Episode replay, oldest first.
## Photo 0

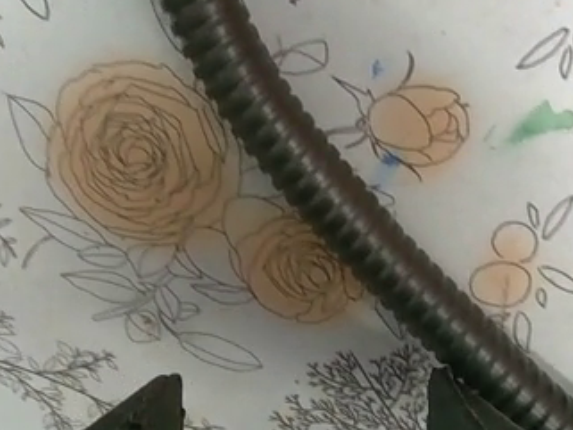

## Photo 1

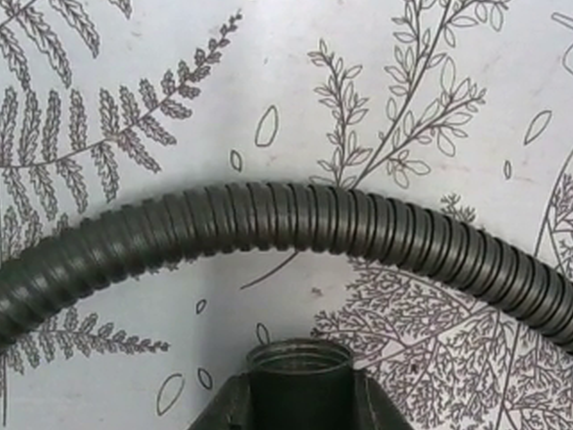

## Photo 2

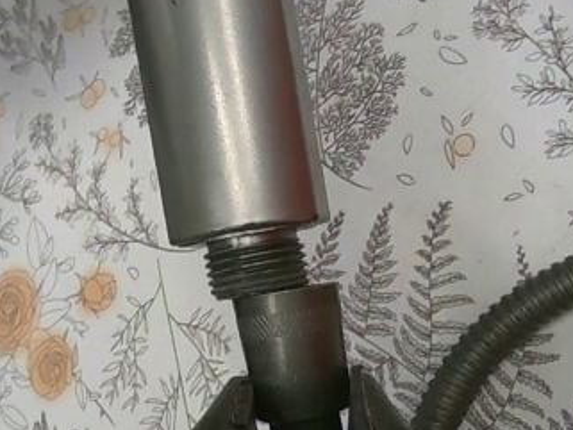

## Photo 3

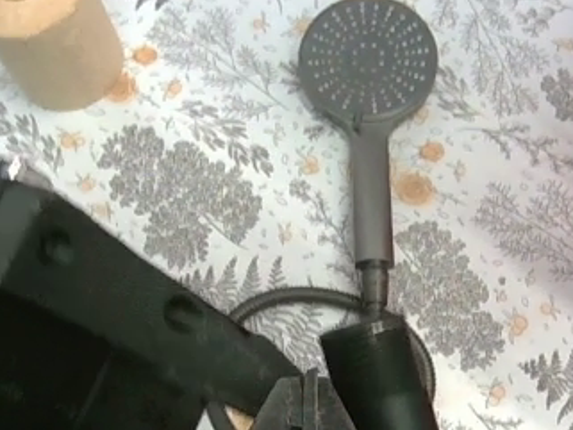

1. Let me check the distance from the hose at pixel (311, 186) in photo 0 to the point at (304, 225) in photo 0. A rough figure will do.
2 centimetres
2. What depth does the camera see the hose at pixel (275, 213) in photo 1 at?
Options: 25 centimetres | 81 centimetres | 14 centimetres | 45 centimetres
14 centimetres
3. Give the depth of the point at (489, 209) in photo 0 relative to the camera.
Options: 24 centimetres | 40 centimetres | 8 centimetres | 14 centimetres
14 centimetres
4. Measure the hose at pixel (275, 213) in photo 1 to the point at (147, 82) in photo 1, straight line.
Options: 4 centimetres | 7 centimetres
4 centimetres
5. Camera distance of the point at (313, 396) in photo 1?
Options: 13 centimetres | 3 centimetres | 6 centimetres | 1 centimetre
13 centimetres
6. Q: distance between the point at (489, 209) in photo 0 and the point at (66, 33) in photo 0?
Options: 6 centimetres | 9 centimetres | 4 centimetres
9 centimetres
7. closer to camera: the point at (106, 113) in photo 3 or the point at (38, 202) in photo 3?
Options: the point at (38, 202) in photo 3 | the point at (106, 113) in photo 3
the point at (38, 202) in photo 3
